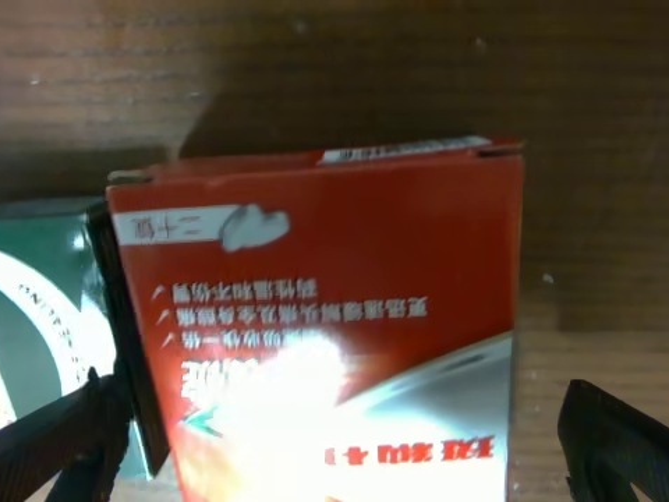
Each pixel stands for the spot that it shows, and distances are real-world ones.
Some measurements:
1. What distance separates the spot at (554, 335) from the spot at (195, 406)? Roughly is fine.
9 centimetres
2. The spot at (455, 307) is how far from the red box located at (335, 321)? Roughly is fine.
2 centimetres
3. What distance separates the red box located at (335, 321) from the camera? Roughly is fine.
8 centimetres
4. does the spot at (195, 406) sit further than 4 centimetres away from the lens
yes
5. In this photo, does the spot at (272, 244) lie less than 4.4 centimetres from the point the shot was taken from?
no
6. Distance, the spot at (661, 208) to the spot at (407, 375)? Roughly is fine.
7 centimetres
